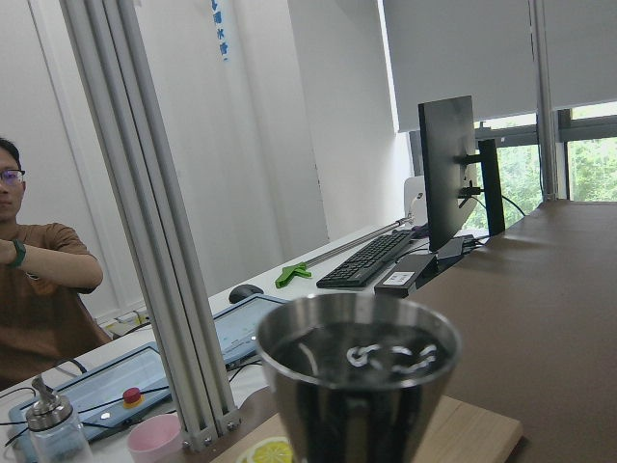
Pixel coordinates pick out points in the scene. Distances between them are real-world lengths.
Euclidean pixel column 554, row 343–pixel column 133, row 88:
61.1cm.
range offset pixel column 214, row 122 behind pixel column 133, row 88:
231.5cm.
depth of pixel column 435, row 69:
270.5cm.
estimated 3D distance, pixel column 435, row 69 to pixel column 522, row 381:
250.8cm.
